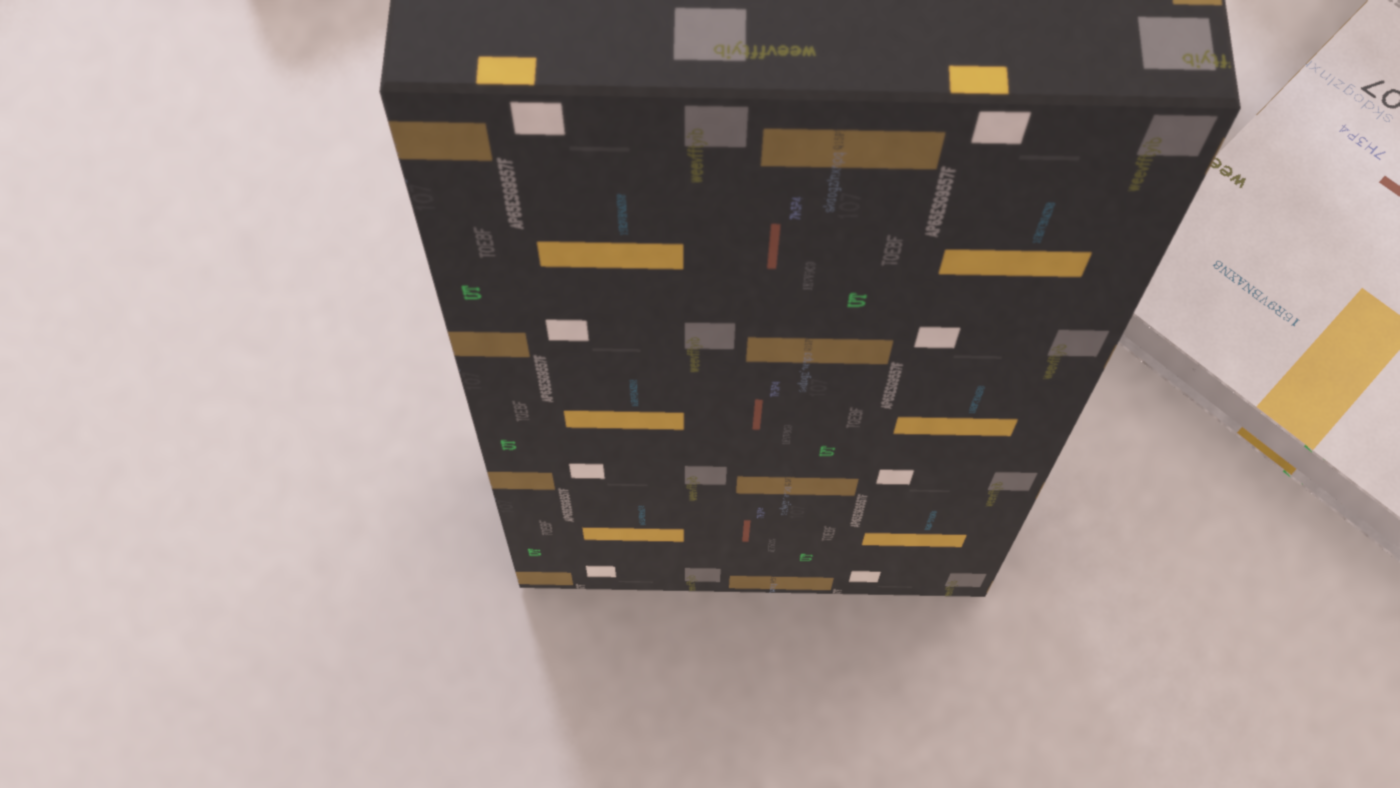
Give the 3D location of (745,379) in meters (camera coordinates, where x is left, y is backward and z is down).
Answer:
(-0.007, -0.247, -0.002)

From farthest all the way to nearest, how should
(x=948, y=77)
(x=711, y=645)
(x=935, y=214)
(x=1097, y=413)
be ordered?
1. (x=1097, y=413)
2. (x=711, y=645)
3. (x=935, y=214)
4. (x=948, y=77)

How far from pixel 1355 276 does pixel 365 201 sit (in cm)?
21.7

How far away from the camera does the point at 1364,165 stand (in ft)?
1.201

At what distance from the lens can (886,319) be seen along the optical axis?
0.751 ft

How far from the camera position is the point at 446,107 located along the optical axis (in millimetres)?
185

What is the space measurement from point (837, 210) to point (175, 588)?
193mm

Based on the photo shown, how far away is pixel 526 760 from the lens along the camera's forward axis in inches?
12.74

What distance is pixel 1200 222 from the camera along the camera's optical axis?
0.359 meters

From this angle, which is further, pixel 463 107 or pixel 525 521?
pixel 525 521

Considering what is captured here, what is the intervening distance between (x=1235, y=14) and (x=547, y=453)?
0.224m

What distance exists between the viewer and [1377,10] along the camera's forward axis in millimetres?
384

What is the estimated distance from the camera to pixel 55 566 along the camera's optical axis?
340 millimetres

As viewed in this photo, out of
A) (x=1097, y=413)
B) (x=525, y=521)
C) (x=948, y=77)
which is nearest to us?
(x=948, y=77)

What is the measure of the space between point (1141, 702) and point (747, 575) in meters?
0.082

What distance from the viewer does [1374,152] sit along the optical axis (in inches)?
14.47

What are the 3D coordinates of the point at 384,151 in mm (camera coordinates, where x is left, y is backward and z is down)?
(72, -382, -56)

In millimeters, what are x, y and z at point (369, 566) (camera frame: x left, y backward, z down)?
(67, -340, 35)

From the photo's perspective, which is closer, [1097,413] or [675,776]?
[675,776]

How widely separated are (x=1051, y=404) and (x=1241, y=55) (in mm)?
181

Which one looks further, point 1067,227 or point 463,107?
point 1067,227

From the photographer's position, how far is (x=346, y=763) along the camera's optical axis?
323mm

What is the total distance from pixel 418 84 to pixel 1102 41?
0.076 m
